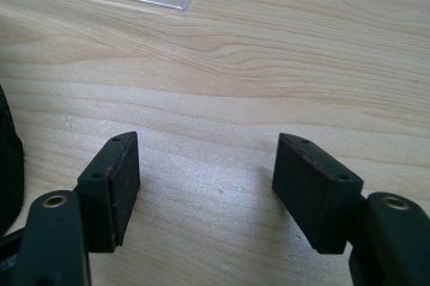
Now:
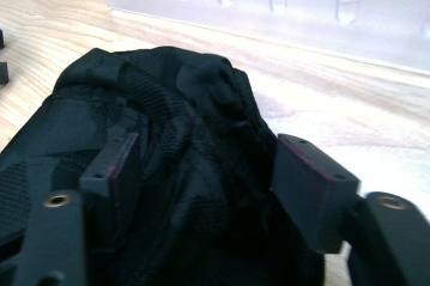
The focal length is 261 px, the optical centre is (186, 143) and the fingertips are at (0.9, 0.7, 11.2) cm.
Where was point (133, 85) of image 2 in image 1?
out of view
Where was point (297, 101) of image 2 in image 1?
[47, 27]
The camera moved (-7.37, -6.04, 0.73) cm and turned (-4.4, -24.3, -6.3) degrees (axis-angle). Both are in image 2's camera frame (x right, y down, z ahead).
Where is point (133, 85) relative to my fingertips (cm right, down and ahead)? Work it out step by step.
In image 1: out of view, so can't triangulate
Estimated depth ≈ 11.4 cm
Right of the camera = (x − centre x) × depth / focal length = (133 − 186) × 11.4 / 261 = -2.3 cm
Down from the camera = (y − centre y) × depth / focal length = (85 − 143) × 11.4 / 261 = -2.5 cm
Offset = (right, down, depth) − fingertips = (-2.3, -2.5, 11.4) − (0.9, 0.7, 11.2) = (-3.2, -3.2, 0.2) cm
Between the fingers? no
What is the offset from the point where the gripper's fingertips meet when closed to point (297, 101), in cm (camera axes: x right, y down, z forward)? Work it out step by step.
In image 1: (47, 27)
Lens distortion: small
With the camera's turn undone = (47, 27) rotated by (4.4, 24.3, 6.3) degrees = (179, 9)
Parallax in x = 179 − 297 = -118 px
Pixels from centre = 179 − 186 = -7 px
Depth = (focal length × move right − pixels from centre × move ahead) / parallax = (261 × (-7.37) − (-7) × 0.73) / (-118) = (-1923.57 − (-5.11)) / (-118) = -1918.46 / (-118) = 16.3 cm
Right of the camera = (x − centre x) × depth / focal length = (297 − 186) × 16.3 / 261 = 6.9 cm
Down from the camera = (y − centre y) × depth / focal length = (101 − 143) × 16.3 / 261 = -2.6 cm
Offset = (right, down, depth) − fingertips = (6.9, -2.6, 16.3) − (0.9, 0.7, 11.2) = (6.0, -3.3, 5.1) cm
Between the fingers? no
